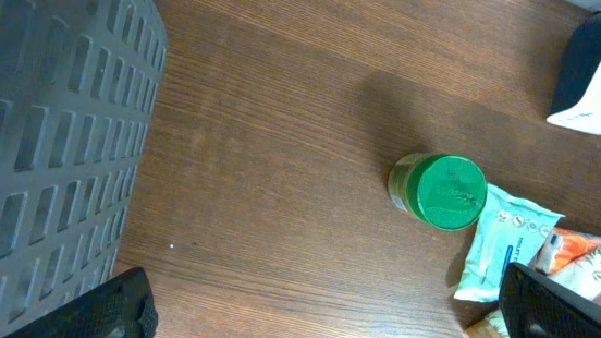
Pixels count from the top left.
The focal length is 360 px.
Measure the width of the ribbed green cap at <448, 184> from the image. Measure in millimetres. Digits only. 68
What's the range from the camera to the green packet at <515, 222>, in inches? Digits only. 14.8
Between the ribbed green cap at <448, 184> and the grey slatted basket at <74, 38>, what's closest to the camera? grey slatted basket
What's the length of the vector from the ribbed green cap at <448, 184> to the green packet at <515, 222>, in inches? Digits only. 5.1
